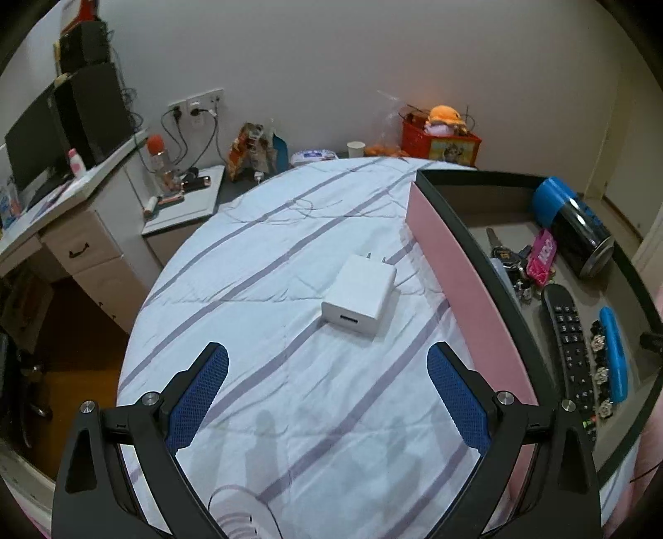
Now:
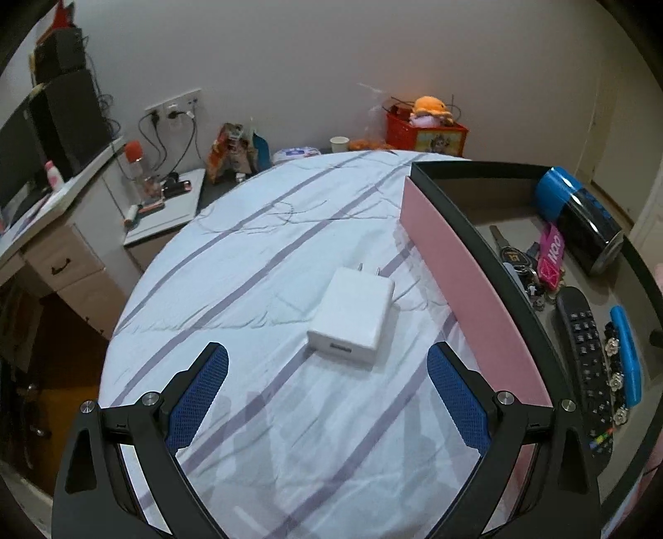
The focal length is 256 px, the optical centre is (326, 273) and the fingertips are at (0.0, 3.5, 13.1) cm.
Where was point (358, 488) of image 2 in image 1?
[356, 441]
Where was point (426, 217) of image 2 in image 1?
[428, 219]
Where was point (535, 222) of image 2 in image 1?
[531, 227]
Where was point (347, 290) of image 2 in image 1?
[357, 273]
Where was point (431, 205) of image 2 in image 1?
[433, 209]
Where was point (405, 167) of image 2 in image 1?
[413, 173]
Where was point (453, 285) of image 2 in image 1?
[448, 277]
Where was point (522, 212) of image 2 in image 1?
[520, 218]
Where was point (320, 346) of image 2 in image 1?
[332, 317]
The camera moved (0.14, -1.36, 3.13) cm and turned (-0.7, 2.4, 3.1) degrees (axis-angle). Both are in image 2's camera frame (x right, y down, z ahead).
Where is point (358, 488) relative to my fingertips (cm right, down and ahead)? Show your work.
Match in image 1: (356, 441)
Lens distortion: too large to triangulate
Depth ≈ 9.3 cm
Right of the camera ≈ 1.6 cm
Down from the camera ≈ 10.7 cm
Offset = (right, down, depth) − fingertips = (1.6, 10.7, 9.3) − (0.0, 3.5, 13.1) = (1.6, 7.2, -3.8) cm
Is that point where the fingertips would close? no
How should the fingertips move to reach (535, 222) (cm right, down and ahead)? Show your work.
Match in image 1: (531, 227)
Lens distortion: too large to triangulate
Depth ≈ 21.1 cm
Right of the camera ≈ 23.4 cm
Down from the camera ≈ -5.6 cm
Offset = (right, down, depth) − fingertips = (23.4, -5.6, 21.1) − (0.0, 3.5, 13.1) = (23.4, -9.1, 8.0) cm
Is that point where the fingertips would close? no
